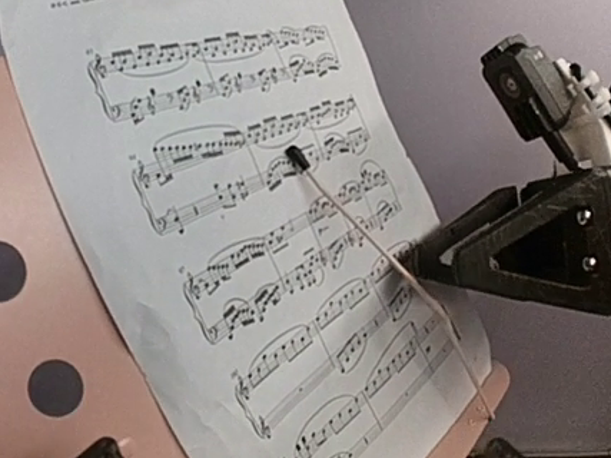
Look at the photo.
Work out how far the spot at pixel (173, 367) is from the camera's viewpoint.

approximately 0.17 m

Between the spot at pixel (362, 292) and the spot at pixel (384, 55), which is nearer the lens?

the spot at pixel (362, 292)

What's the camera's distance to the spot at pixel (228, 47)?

approximately 0.21 m

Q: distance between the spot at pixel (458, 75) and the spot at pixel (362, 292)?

approximately 0.45 m

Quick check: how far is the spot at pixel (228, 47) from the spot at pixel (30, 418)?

approximately 0.18 m

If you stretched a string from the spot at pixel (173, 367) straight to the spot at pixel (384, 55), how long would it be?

approximately 0.56 m

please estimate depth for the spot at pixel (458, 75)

approximately 0.59 m

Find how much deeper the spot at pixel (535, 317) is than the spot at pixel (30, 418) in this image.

approximately 0.54 m

